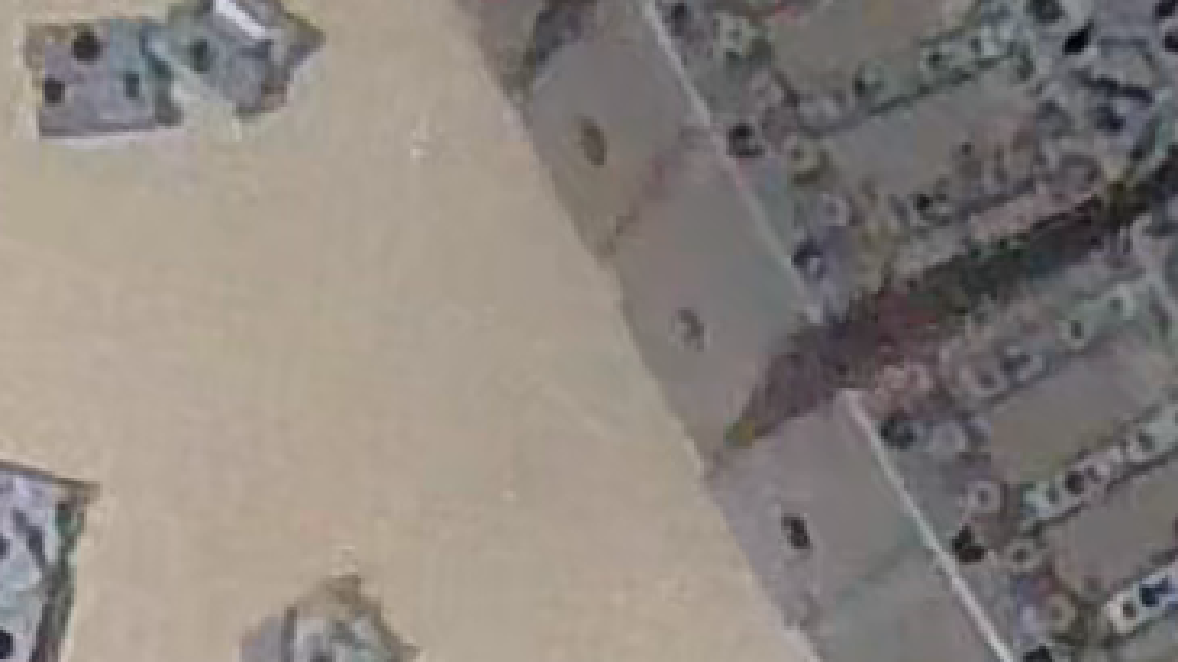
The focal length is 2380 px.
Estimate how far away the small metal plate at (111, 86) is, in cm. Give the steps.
Edge pixels: (28, 78), (175, 79)
Physical size ≈ 3.1 cm
Size in pixels = √((175 − 28)² + (79 − 78)²) = 147 px
Distance = focal length × physical size / size in pixels = 2380 × 3.1 / 147 = 50.2 cm
